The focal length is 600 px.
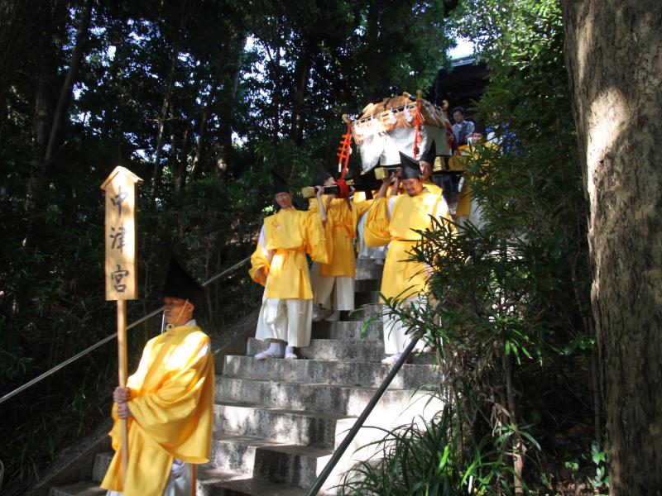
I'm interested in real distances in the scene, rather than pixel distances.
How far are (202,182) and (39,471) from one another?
4.16 metres

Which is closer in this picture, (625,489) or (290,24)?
(625,489)

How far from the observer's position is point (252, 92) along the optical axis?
1201 cm

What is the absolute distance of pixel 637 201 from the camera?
208 cm

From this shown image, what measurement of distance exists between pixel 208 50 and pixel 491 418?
845 cm

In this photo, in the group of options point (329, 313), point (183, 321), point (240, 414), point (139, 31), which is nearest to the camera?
point (183, 321)

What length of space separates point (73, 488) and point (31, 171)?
3.55 meters

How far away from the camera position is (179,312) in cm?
430

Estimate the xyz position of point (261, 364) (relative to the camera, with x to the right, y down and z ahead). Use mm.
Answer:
(-785, 1307, 6766)

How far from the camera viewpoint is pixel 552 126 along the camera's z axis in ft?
12.7

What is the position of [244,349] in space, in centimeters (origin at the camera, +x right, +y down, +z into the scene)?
(-109, 128, 759)

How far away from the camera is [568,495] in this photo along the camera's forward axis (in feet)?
11.7

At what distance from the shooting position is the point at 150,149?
10.4 m

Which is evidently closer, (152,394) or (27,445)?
(152,394)

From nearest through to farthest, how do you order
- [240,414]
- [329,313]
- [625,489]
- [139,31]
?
[625,489] < [240,414] < [329,313] < [139,31]

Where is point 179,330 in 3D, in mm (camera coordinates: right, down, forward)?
(-1060, 575, 4218)

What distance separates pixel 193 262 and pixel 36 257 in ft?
6.99

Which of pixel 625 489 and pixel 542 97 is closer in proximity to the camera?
pixel 625 489

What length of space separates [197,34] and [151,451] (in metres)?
7.84

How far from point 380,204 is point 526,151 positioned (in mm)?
2947

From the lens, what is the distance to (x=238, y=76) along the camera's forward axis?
38.3ft

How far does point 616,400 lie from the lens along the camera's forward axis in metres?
2.15

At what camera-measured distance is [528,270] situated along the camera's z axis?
3.42 metres
